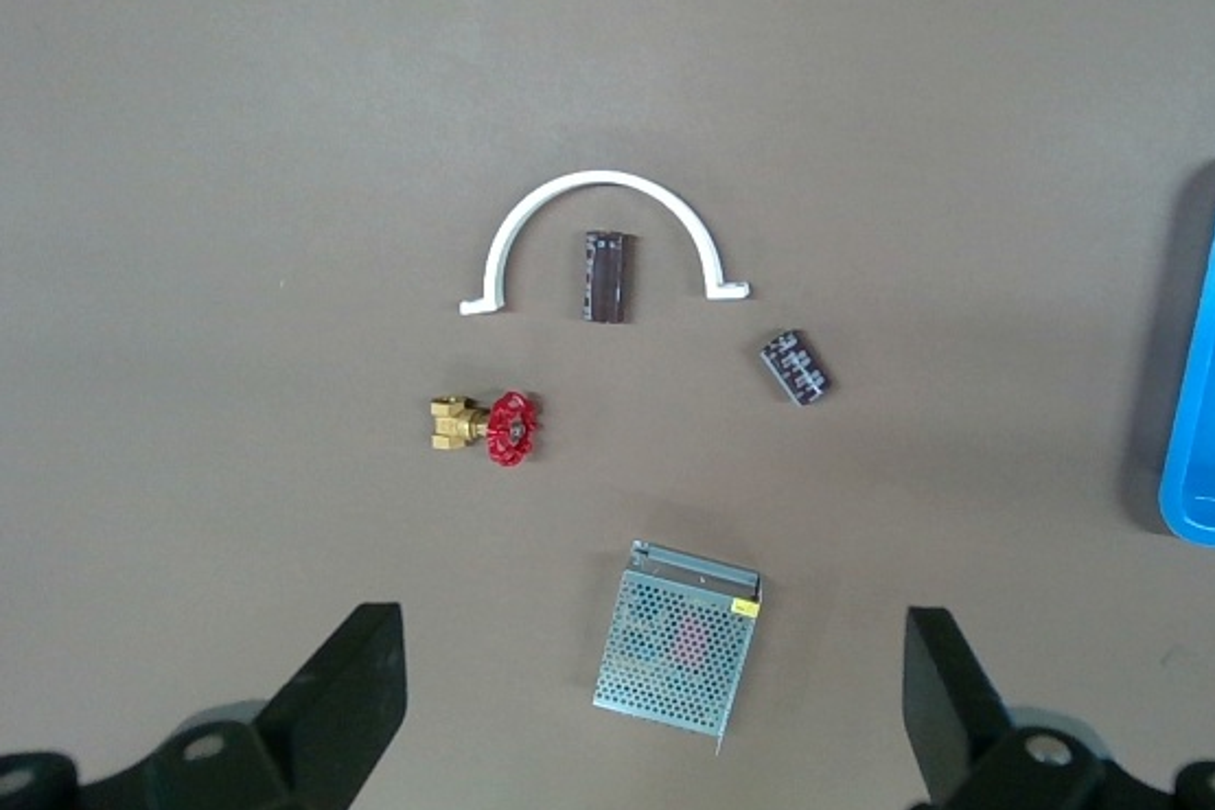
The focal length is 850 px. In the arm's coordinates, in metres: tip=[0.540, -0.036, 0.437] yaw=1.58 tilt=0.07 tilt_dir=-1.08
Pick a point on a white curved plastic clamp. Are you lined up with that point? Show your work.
White curved plastic clamp: pixel (723, 290)
Where the gripper would land: (730, 346)
Error right in the picture: about -0.004 m
Error up in the picture: about 0.042 m
Picture right, in the arm's axes = (cos(yaw), sin(yaw)) = (cos(1.58), sin(1.58)) = (-0.009, 1.000)
Picture up, in the arm's axes = (-sin(yaw), cos(yaw)) = (-1.000, -0.009)
Move = error right * picture right + error up * picture up = -0.004 * (-0.009, 1.000) + 0.042 * (-1.000, -0.009) = (-0.042, -0.004) m
New position = tip + move = (0.540, -0.036) + (-0.042, -0.004) = (0.498, -0.040) m
Length of the move = sqrt((-0.042)^2 + (-0.004)^2) = 0.042 m
Lined up (within 0.02 m)? 0.042 >= 0.02, so no
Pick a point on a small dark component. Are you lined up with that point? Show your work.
Small dark component: pixel (784, 355)
Where the gripper would land: (730, 346)
Error right in the picture: about 0.037 m
Error up in the picture: about -0.002 m
Picture right, in the arm's axes = (cos(yaw), sin(yaw)) = (cos(1.58), sin(1.58)) = (-0.009, 1.000)
Picture up, in the arm's axes = (-sin(yaw), cos(yaw)) = (-1.000, -0.009)
Move = error right * picture right + error up * picture up = 0.037 * (-0.009, 1.000) + (-0.002) * (-1.000, -0.009) = (0.002, 0.037) m
New position = tip + move = (0.540, -0.036) + (0.002, 0.037) = (0.542, 0.001) m
Length of the move = sqrt(0.002^2 + 0.037^2) = 0.037 m
Lined up (within 0.02 m)? 0.037 >= 0.02, so no
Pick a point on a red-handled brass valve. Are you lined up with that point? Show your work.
Red-handled brass valve: pixel (508, 423)
Where the gripper would land: (730, 346)
Error right in the picture: about -0.152 m
Error up in the picture: about -0.048 m
Picture right, in the arm's axes = (cos(yaw), sin(yaw)) = (cos(1.58), sin(1.58)) = (-0.009, 1.000)
Picture up, in the arm's axes = (-sin(yaw), cos(yaw)) = (-1.000, -0.009)
Move = error right * picture right + error up * picture up = -0.152 * (-0.009, 1.000) + (-0.048) * (-1.000, -0.009) = (0.049, -0.152) m
New position = tip + move = (0.540, -0.036) + (0.049, -0.152) = (0.589, -0.188) m
Length of the move = sqrt(0.049^2 + (-0.152)^2) = 0.160 m
Lined up (within 0.02 m)? 0.160 >= 0.02, so no
